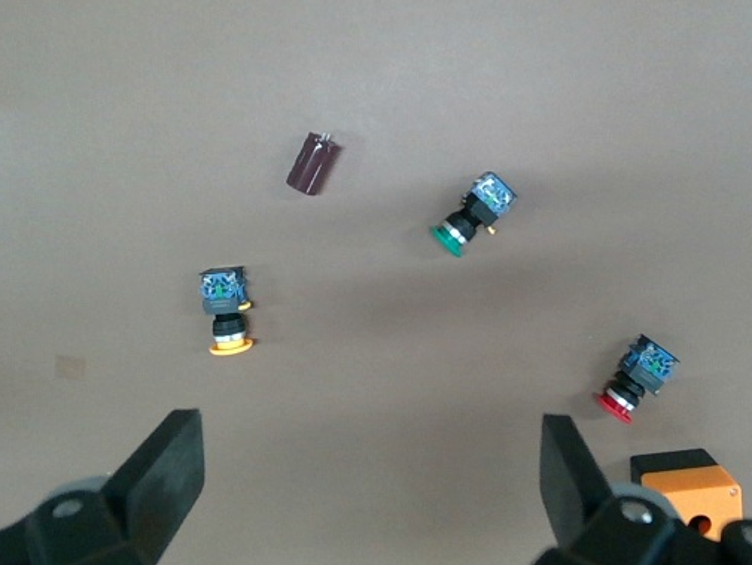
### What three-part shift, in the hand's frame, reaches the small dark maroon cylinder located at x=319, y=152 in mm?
70 to the left, 74 up and 358 forward

